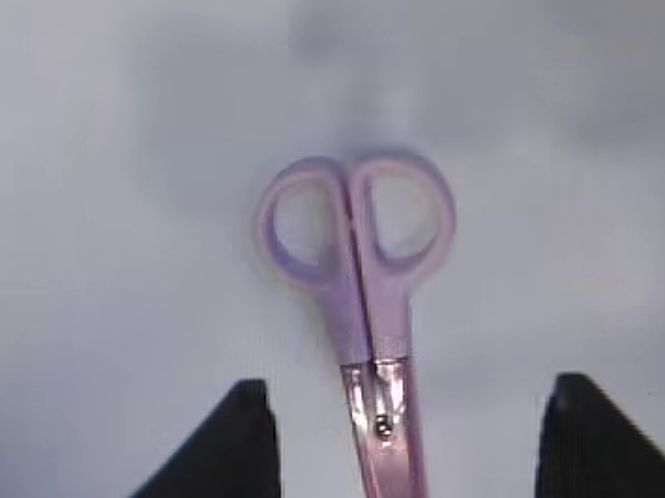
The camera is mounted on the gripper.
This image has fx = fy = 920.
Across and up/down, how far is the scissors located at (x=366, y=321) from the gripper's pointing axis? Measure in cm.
0.8 cm to the left / 5.9 cm down
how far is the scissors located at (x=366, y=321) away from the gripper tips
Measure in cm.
~13.2 cm
